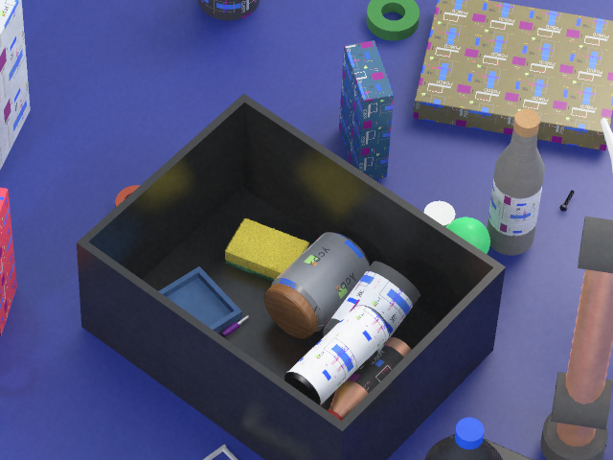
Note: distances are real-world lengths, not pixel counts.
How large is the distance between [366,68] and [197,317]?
1.215ft

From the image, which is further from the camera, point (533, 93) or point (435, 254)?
point (533, 93)

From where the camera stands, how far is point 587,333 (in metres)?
3.07

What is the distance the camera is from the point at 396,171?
11.473 feet

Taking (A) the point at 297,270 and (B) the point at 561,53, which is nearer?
(A) the point at 297,270

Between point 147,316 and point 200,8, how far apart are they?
0.60 meters

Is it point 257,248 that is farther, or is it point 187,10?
point 187,10

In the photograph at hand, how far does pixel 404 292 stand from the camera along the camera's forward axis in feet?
10.61

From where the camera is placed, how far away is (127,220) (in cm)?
325.7

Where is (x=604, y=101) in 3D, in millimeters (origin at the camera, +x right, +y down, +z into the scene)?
(383, -165, 3530)

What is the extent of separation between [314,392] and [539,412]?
32.0 cm

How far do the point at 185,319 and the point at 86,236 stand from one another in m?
0.17

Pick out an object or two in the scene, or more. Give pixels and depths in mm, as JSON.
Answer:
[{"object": "box", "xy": [366, 109], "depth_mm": 3371}, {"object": "jar", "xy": [315, 285], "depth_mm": 3283}]

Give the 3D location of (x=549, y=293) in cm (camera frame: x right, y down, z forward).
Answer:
(29.9, 7.8, 338.8)

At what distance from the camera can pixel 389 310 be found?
3228 millimetres

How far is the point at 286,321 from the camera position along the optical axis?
331.2cm

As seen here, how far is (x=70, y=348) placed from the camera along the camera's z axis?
331.7 cm

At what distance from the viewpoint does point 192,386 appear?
10.615ft
